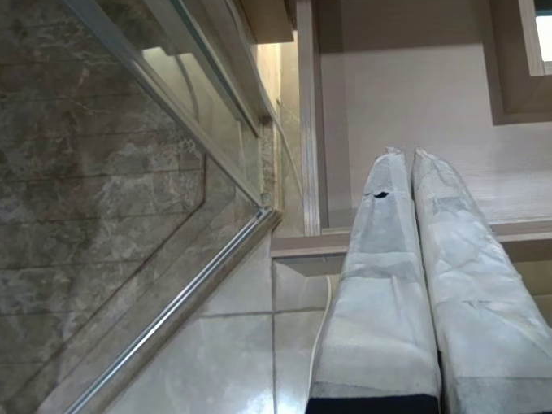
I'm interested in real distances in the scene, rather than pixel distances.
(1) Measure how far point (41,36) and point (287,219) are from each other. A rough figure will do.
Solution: 0.58 m
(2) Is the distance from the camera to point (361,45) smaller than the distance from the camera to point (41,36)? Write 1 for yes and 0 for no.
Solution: 1
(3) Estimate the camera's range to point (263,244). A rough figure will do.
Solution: 0.91 m
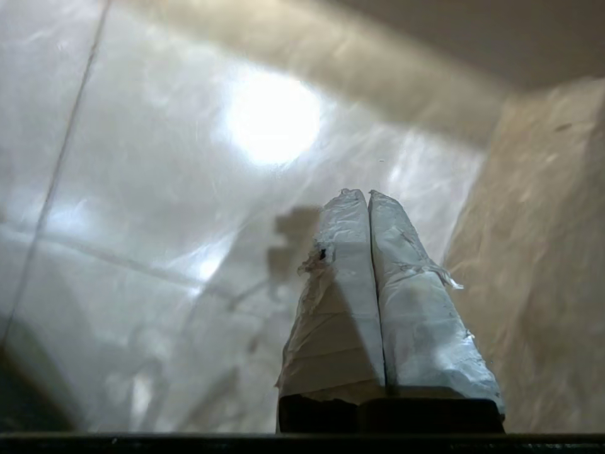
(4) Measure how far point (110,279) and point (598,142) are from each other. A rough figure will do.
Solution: 0.63 m
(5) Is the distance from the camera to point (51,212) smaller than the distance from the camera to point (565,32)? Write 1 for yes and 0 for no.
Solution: 0
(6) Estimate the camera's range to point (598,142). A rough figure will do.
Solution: 0.38 m
